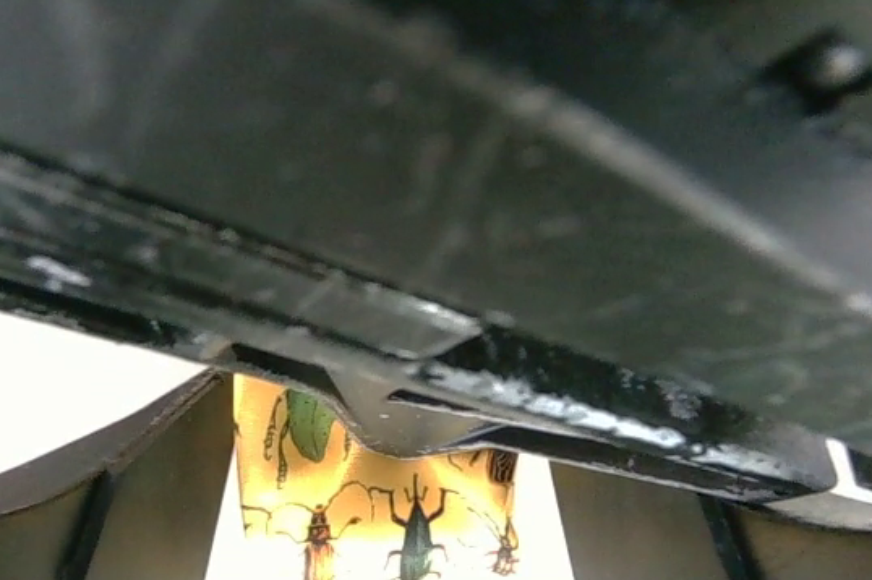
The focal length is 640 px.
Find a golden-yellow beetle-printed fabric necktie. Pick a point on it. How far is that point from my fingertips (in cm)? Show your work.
Where the fingertips would meet: pixel (388, 374), depth ~ 14.9 cm
Golden-yellow beetle-printed fabric necktie: pixel (360, 517), depth ~ 11.8 cm
Ahead = object depth - fingertip depth = 11.8 - 14.9 = -3.1 cm
Right of the fingertips ~ -0.5 cm
Down from the fingertips ~ 2.3 cm
Straight-line distance = sqrt(ahead**2 + right**2 + down**2) = sqrt((-3.1)**2 + (-0.5)**2 + 2.3**2) = 3.9 cm
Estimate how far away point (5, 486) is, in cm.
7.6
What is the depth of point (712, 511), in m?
0.069
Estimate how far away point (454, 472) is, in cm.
11.8
